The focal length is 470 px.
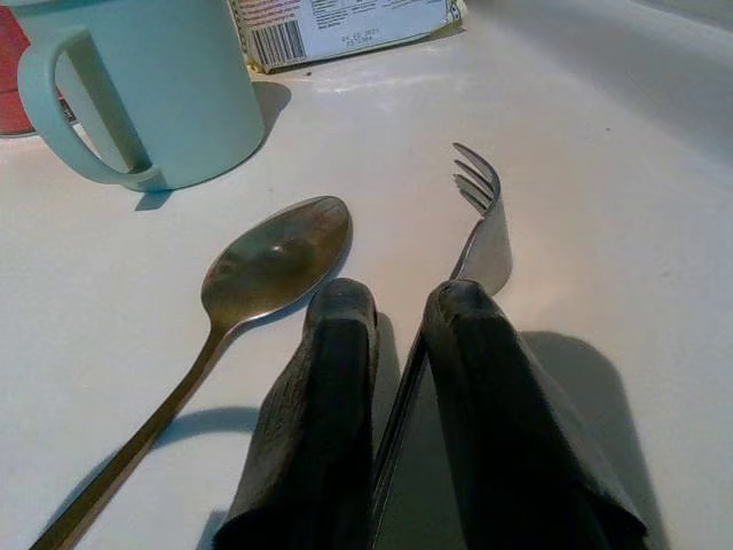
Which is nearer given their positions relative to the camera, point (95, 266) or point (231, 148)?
point (95, 266)

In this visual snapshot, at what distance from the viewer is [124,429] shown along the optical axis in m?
0.11

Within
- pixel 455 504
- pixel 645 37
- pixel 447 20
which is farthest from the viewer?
pixel 447 20

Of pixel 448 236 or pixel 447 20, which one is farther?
pixel 447 20

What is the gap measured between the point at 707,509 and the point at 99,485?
121 mm

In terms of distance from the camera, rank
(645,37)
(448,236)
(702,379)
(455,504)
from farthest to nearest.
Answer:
(645,37)
(448,236)
(702,379)
(455,504)

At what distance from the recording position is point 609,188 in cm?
15.3

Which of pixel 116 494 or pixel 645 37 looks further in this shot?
pixel 645 37

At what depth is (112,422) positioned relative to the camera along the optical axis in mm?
115

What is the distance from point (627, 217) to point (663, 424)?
0.07 meters

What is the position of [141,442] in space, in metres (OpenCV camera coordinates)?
(-0.052, 0.040, 0.109)

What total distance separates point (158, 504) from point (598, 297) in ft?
0.38

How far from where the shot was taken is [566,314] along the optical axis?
11.8 centimetres

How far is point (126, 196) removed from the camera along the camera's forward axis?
20.8cm

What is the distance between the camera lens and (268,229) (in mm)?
159

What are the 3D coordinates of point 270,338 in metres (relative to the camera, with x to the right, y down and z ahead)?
(-0.025, 0.018, 0.126)

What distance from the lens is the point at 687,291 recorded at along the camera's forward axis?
11.8 cm

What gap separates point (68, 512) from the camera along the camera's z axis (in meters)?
0.10

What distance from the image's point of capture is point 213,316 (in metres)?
0.13

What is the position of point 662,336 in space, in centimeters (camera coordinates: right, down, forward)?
(7.1, 1.5, 10.9)

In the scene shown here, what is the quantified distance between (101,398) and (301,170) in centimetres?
11.6

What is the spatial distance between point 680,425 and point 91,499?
124 mm

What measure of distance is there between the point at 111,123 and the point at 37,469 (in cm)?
12.9
